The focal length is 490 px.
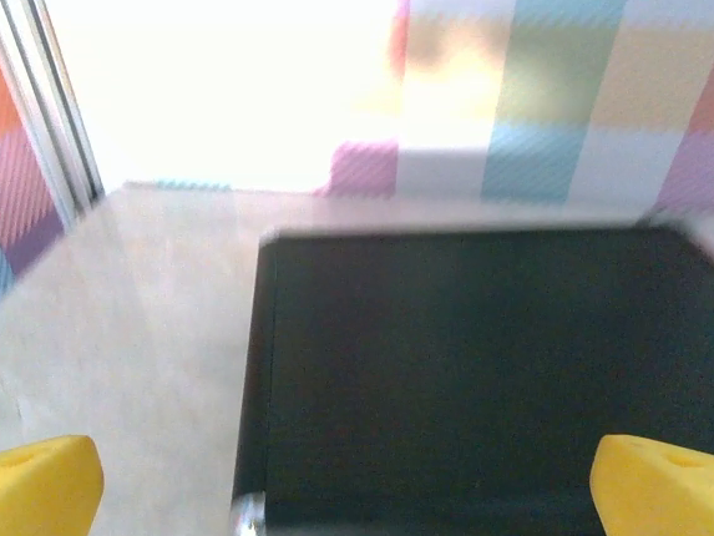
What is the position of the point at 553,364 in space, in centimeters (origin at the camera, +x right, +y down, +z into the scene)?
(9.6, 4.7, 23.9)

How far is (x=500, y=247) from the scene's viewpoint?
1.048ft

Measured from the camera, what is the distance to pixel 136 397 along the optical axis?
295 millimetres

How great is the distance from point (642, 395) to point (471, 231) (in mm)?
148

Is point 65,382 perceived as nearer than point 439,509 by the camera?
No

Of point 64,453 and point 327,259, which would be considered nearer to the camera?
point 64,453

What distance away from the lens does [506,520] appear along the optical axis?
0.602 ft

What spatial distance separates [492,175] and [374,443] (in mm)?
363

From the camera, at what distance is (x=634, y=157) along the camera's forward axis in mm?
477

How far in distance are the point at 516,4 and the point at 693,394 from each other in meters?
0.335

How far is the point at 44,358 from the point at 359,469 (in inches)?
9.70

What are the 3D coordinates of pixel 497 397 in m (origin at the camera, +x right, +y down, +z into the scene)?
(0.064, 0.059, 0.223)

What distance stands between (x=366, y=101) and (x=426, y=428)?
0.343 metres

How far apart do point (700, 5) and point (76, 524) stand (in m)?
0.526

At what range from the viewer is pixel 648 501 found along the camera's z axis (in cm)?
7.8

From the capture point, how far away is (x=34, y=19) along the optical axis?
43.2cm

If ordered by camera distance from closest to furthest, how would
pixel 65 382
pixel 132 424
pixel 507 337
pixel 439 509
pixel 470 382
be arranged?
pixel 439 509, pixel 470 382, pixel 507 337, pixel 132 424, pixel 65 382

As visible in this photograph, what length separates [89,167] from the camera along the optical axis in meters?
0.517

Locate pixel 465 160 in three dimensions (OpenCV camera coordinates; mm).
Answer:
(108, -107, 492)

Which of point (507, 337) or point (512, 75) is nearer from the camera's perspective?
point (507, 337)

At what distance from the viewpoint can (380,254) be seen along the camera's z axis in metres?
0.310

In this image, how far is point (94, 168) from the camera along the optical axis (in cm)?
52.0

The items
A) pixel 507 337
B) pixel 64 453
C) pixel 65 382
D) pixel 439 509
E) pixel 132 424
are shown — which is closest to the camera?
pixel 64 453
